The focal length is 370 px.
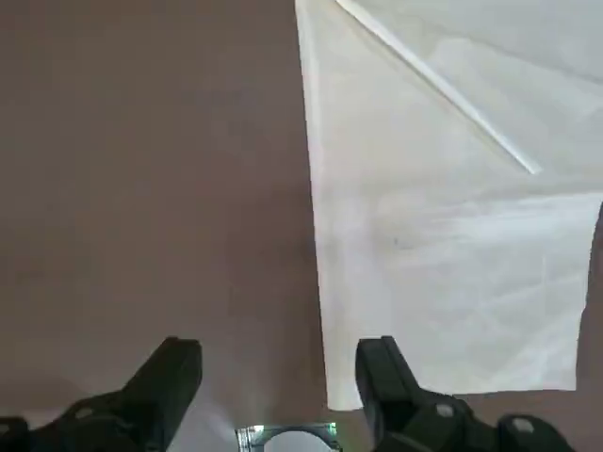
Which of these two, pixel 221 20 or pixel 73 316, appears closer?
pixel 221 20

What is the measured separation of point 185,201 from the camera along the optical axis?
585mm

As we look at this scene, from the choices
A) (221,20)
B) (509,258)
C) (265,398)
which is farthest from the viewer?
(265,398)

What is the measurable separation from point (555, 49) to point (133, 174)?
2.134 feet

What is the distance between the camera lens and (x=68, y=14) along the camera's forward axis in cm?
51.2

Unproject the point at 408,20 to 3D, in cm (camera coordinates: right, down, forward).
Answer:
(14.5, -29.2, 50.3)

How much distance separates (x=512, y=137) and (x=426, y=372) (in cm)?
43.1

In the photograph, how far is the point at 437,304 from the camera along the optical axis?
0.627 metres

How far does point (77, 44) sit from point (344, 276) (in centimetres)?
53.4

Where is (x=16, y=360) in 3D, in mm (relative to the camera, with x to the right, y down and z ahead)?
(-541, 245, 679)

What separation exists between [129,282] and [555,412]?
823 millimetres

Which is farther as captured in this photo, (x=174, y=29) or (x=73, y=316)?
(x=73, y=316)

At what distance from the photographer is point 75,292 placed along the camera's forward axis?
0.636 meters

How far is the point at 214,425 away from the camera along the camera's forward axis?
2.342ft

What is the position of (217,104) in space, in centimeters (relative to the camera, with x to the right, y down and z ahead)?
(-13.0, -18.7, 54.2)

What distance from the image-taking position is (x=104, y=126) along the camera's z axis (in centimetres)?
55.4

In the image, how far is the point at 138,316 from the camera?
0.647m

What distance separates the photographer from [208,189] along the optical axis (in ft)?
1.899

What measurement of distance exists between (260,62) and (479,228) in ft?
1.393

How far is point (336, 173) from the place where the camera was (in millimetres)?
567

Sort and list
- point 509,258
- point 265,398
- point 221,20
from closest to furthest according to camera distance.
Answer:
point 221,20
point 509,258
point 265,398

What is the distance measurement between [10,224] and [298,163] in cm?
49.1
